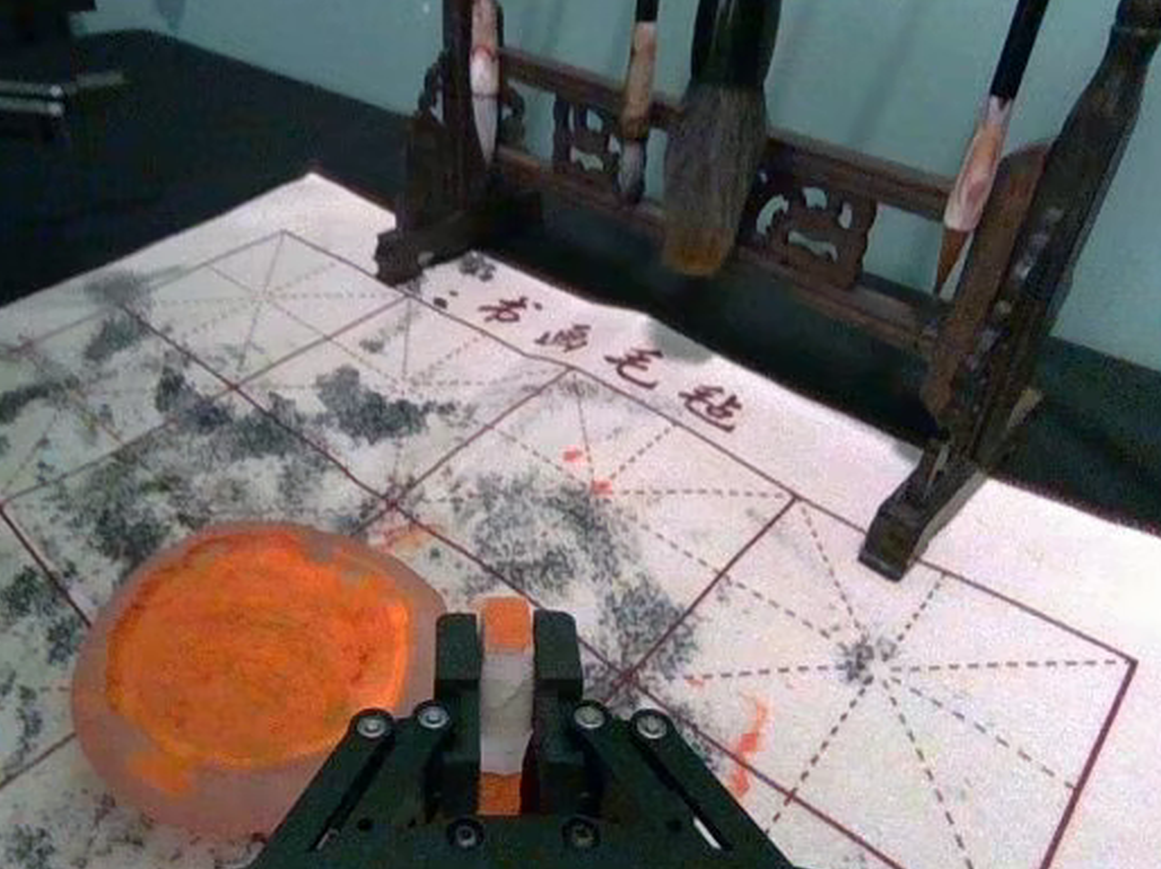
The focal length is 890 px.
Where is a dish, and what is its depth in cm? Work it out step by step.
Pixel: (405, 594)
Opposite edges: (106, 782), (381, 551)
Size in the image = sqrt((381 - 106)^2 + (782 - 551)^2) = 359 px
Real size ≈ 9.1 cm
Depth = focal length * real size / size in the image = 890 * 9.1 / 359 = 22.6 cm
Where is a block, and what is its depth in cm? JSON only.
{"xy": [504, 703], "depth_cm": 15.7}
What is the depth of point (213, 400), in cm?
36.3
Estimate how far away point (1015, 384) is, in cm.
27.6
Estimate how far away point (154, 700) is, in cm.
21.8
